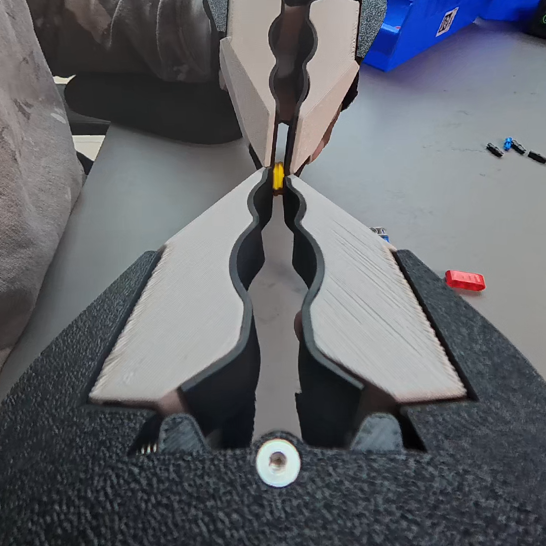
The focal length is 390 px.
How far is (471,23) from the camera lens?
1.726 ft

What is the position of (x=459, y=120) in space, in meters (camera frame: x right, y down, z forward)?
(0.187, -0.154, 0.362)

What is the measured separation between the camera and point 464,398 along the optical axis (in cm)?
6.7

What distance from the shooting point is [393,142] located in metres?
0.333

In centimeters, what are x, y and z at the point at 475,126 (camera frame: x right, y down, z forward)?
(20.1, -14.7, 35.8)

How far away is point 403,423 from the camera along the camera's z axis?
65mm

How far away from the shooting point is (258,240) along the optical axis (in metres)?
0.103

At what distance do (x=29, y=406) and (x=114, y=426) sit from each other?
0.050 feet

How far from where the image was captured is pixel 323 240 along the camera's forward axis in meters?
0.099

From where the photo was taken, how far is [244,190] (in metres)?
0.117

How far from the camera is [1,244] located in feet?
0.631

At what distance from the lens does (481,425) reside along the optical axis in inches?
2.51

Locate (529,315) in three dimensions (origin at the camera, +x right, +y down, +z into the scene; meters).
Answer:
(0.156, 0.023, 0.237)

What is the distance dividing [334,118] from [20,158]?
174 mm

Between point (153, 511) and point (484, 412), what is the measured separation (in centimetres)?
5.0
